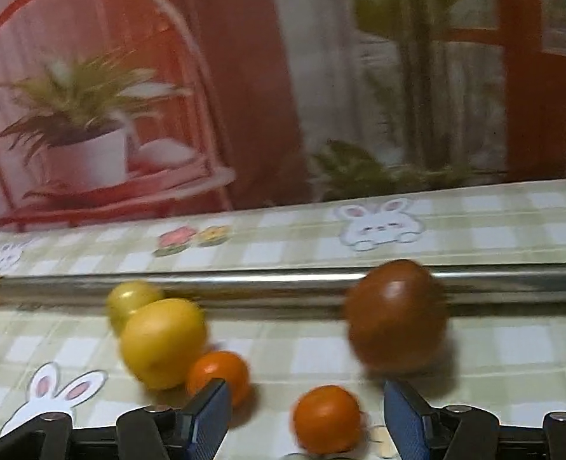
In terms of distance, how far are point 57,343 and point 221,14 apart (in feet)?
1.437

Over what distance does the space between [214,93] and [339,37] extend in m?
0.184

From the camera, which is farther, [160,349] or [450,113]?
[450,113]

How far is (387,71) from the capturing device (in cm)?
58.3

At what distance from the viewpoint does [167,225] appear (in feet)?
1.654

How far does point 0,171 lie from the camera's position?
0.713m

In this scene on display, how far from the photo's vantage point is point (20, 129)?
671mm

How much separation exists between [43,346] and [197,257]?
0.533ft

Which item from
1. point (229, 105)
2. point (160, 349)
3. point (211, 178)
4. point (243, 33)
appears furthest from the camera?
point (211, 178)

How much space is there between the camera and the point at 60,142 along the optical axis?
26.78 inches

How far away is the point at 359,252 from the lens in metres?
0.383

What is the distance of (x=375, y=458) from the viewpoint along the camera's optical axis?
22.1cm

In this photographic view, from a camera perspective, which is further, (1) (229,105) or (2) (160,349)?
(1) (229,105)

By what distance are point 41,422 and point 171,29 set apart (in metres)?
0.595

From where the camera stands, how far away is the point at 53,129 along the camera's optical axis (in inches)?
26.36

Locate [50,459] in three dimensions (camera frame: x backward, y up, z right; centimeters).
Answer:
(-6.8, -3.8, -4.1)

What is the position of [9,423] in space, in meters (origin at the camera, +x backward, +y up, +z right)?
(-0.289, -0.137, -0.206)
